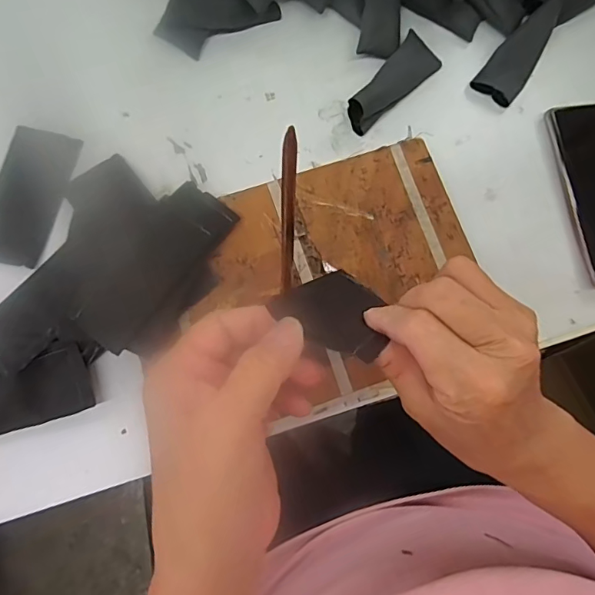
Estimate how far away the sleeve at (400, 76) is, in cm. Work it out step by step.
Edges: (348, 117), (428, 47)
Real size: about 9.1 cm
Size in pixels = sqrt((428 - 348)^2 + (117 - 47)^2) = 106 px
Focal length: about 480 px
Distance = focal length * real size / size in pixels = 480 * 9.1 / 106 = 41.2 cm
